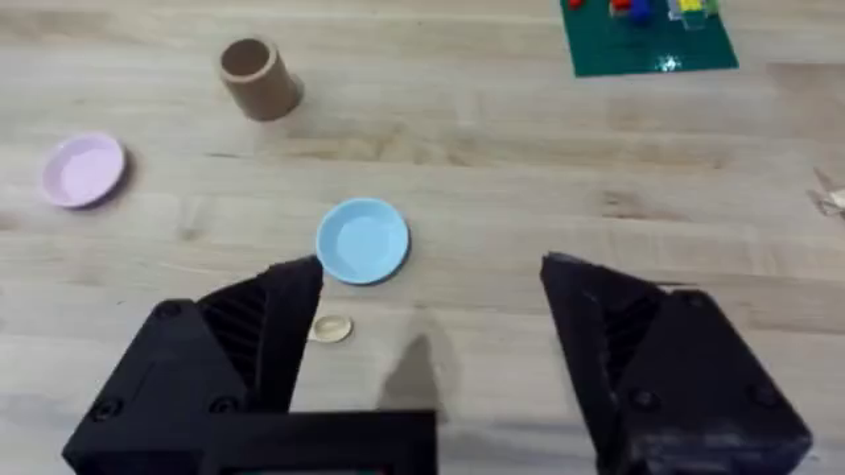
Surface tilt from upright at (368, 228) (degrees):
86
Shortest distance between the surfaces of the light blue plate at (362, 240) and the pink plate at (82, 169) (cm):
19.9
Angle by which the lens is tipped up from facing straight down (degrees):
22
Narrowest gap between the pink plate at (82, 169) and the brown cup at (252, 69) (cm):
11.5
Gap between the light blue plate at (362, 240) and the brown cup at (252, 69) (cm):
11.7
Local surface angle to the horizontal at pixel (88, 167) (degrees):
5
